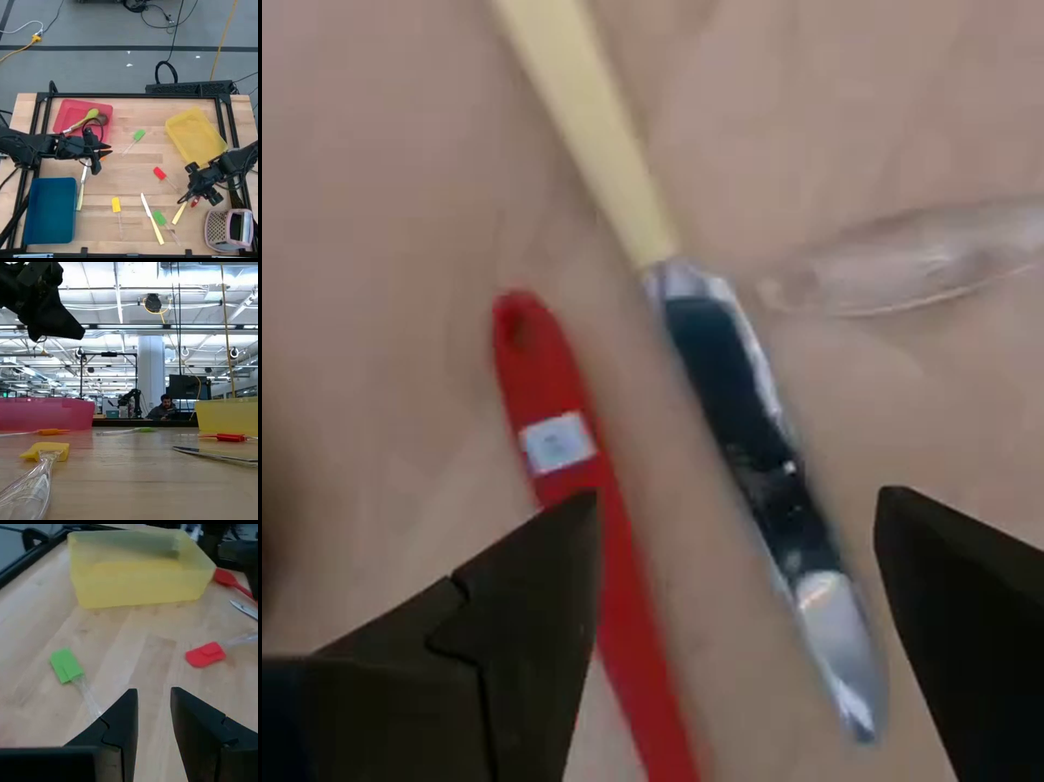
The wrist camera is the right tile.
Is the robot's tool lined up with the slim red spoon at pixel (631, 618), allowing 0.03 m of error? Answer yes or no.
No.
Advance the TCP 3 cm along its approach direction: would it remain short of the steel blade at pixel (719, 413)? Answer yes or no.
Yes.
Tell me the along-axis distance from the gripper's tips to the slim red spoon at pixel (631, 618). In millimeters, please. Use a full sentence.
Looking down the gripper's axis, the fingertips are behind the slim red spoon at pixel (631, 618) by 23 mm.
